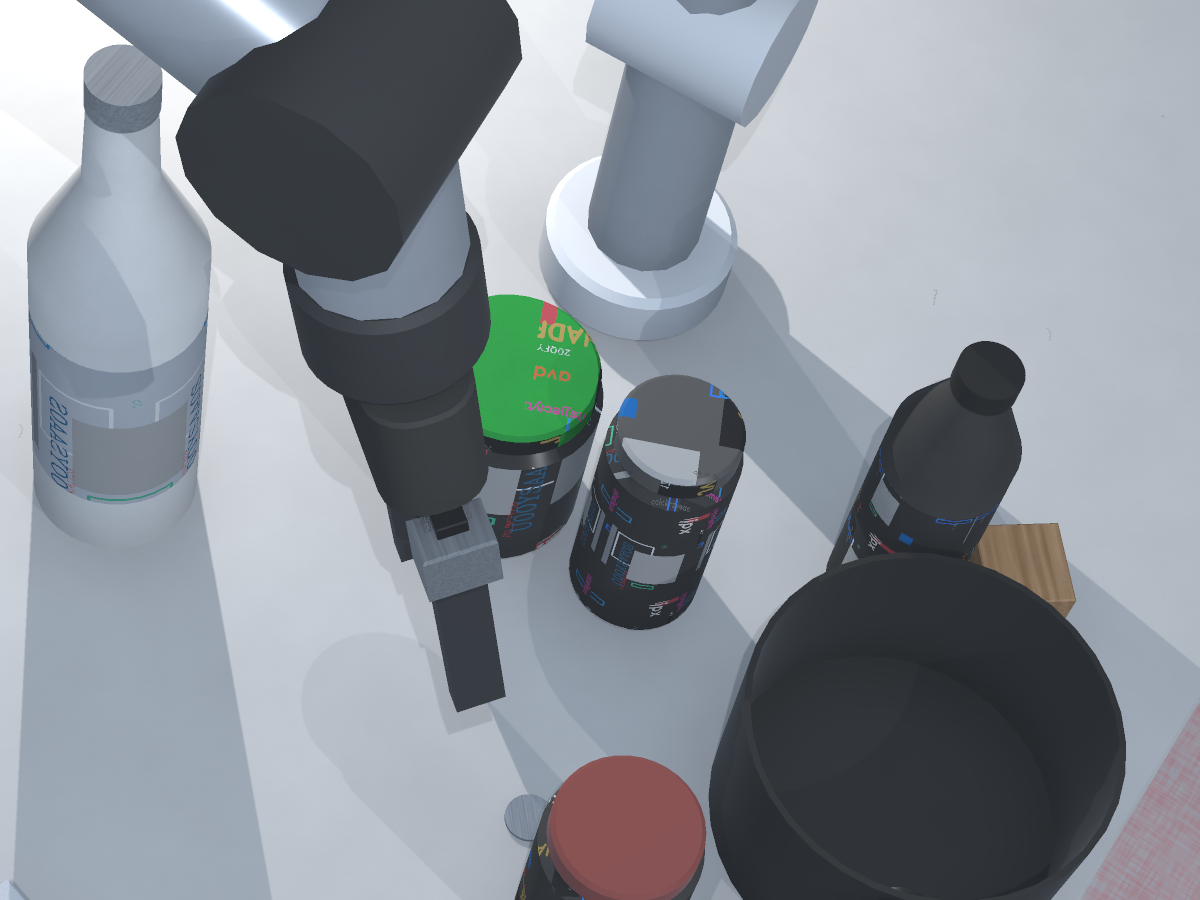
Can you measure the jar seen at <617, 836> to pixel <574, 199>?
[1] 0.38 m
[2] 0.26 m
[1] 0.38 m
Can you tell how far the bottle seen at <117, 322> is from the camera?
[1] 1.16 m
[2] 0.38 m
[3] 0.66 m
[1] 1.16 m
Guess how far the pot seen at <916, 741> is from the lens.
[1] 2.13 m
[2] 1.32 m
[2] 1.32 m
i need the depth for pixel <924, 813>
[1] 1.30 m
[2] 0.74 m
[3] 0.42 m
[1] 1.30 m
